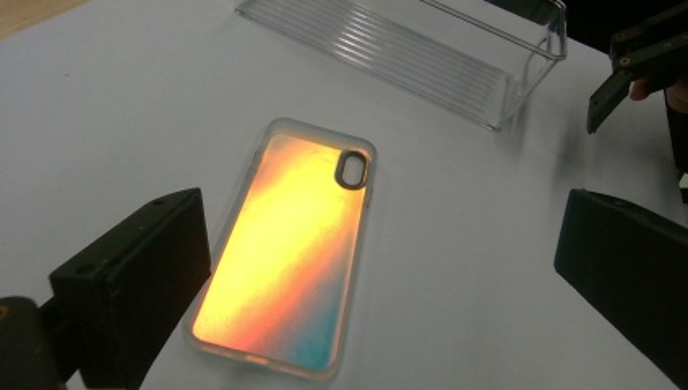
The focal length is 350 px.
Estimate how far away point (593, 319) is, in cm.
21.2
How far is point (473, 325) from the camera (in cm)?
19.2
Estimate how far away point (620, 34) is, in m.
0.250
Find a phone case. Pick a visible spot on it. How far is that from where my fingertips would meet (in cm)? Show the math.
Where the fingertips would meet: pixel (375, 201), depth ~ 11.2 cm
Phone case: pixel (286, 247), depth ~ 19.4 cm
Ahead = object depth - fingertip depth = 19.4 - 11.2 = 8.2 cm
Right of the fingertips ~ -4.2 cm
Down from the fingertips ~ 2.7 cm
Straight-line distance = sqrt(ahead**2 + right**2 + down**2) = sqrt(8.2**2 + (-4.2)**2 + 2.7**2) = 9.6 cm
